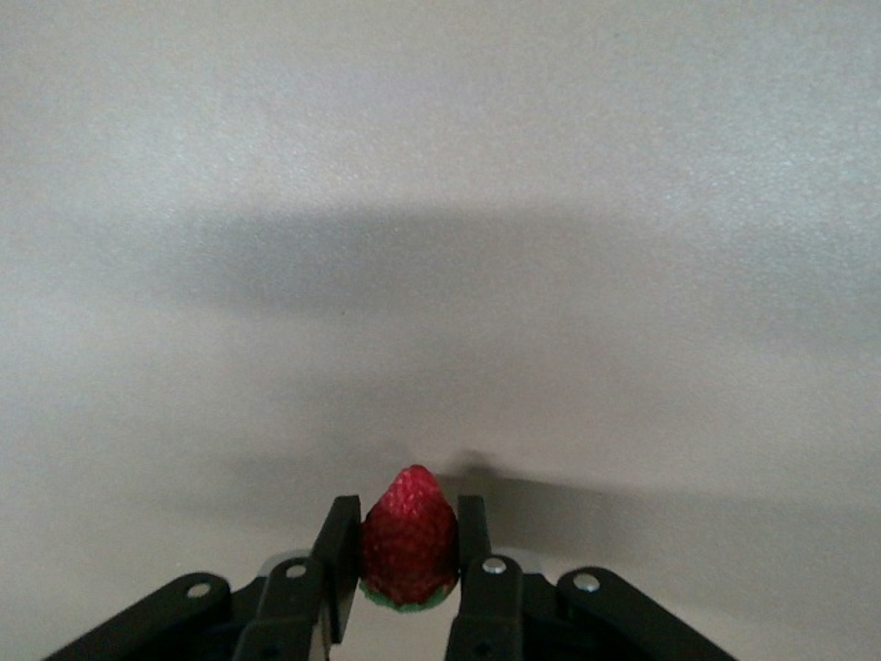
How wide do my fingers need to spread to hold the red strawberry? No need to be exact. Write numbers in words.
=> One inch.
From the camera, how far is the red strawberry? No need to be exact. Write numbers in words.
=> Six inches.
